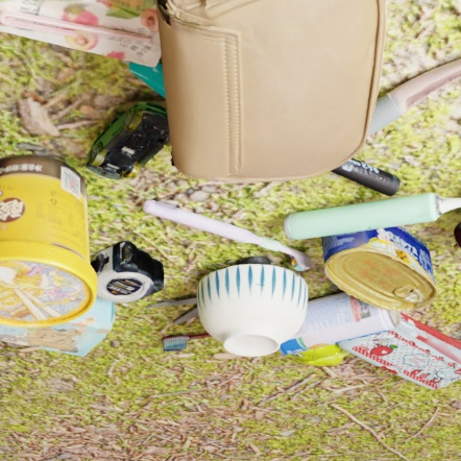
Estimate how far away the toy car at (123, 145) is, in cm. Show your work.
Opposite edges: (96, 174), (163, 107)
True span ≈ 7.7 cm
Apparent span = √((163 − 96)² + (174 − 107)²) = 95 px
Focal length ≈ 960 px
Distance from the camera = focal length × true span ÷ apparent span = 960 × 7.7 ÷ 95 = 77.8 cm
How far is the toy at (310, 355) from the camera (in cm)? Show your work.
Opposite edges: (281, 352), (346, 354)
True span ≈ 7.7 cm
Apparent span = √((346 − 281)² + (354 − 352)²) = 65 px
Distance from the camera = focal length × true span ÷ apparent span = 960 × 7.7 ÷ 65 = 113.7 cm
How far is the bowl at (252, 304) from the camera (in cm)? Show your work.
Opposite edges: (198, 309), (307, 309)
True span ≈ 11.3 cm
Apparent span = 307 − 198 = 109 px
Distance from the camera = focal length × true span ÷ apparent span = 960 × 11.3 ÷ 109 = 99.5 cm
